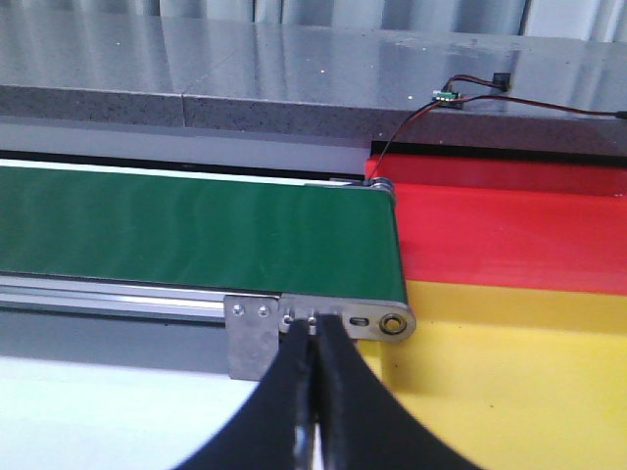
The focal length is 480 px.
Determine if the end effector, advanced 10 cm along its pointing direction, would still be short of the green conveyor belt located at (316, 240). Return a boolean.

true

Please check if the fingers are aligned to the green conveyor belt located at (316, 240) within 3 cm. Return a boolean.

false

